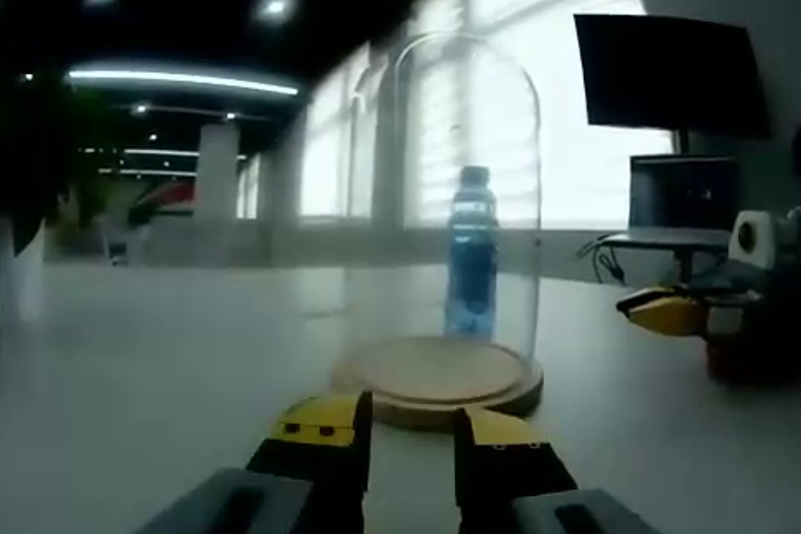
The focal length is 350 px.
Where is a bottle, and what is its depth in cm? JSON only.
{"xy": [472, 224], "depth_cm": 24.7}
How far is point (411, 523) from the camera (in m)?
0.11
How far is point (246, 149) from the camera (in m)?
4.90
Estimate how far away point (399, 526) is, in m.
0.11
